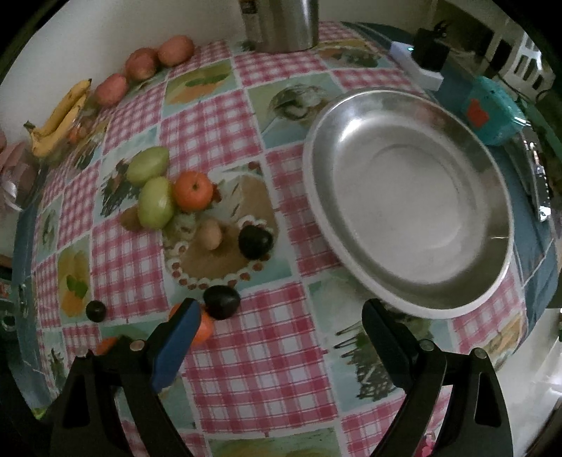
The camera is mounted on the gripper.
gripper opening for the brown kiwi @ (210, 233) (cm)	2.0
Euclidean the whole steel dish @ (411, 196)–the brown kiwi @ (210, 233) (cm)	18.5
